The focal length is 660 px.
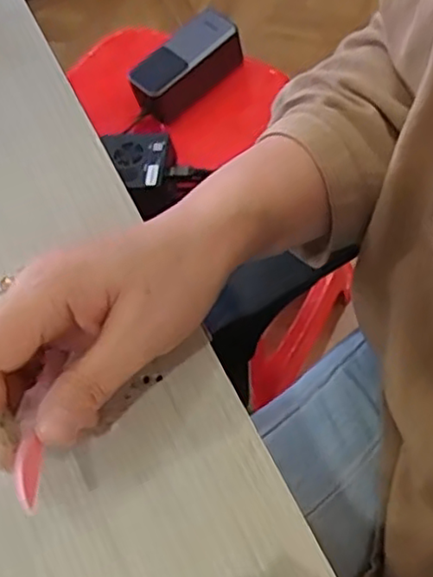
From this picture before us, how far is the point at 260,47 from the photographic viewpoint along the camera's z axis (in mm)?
1484

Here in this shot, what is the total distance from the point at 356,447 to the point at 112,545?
15.2cm

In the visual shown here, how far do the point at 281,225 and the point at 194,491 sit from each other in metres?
0.129

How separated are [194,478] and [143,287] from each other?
86 millimetres

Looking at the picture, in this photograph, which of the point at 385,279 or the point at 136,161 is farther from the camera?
the point at 136,161

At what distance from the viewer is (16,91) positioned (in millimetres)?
404

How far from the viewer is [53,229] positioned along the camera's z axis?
35.7 centimetres

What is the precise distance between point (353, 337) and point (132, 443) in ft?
0.622

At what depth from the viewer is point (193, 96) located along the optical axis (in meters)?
0.746

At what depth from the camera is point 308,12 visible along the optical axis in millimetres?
1529

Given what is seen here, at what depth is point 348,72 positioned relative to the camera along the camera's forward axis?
36.5 centimetres

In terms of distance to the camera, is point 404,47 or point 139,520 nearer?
point 139,520

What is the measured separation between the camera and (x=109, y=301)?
25.1 centimetres

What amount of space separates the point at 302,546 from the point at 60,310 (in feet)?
0.432

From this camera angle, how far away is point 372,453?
355 millimetres

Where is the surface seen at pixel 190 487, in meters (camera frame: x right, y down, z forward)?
(-0.011, 0.084, 0.272)

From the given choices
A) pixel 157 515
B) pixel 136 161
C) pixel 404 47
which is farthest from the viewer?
pixel 136 161

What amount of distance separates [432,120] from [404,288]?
0.090 m

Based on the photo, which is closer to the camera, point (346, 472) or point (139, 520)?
point (139, 520)

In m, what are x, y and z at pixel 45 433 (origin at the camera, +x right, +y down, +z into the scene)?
(-0.065, 0.056, 0.253)

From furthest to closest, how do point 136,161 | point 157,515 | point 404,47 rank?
1. point 136,161
2. point 404,47
3. point 157,515

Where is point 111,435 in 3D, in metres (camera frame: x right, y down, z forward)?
(-0.046, 0.065, 0.288)

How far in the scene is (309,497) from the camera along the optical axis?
0.340 meters
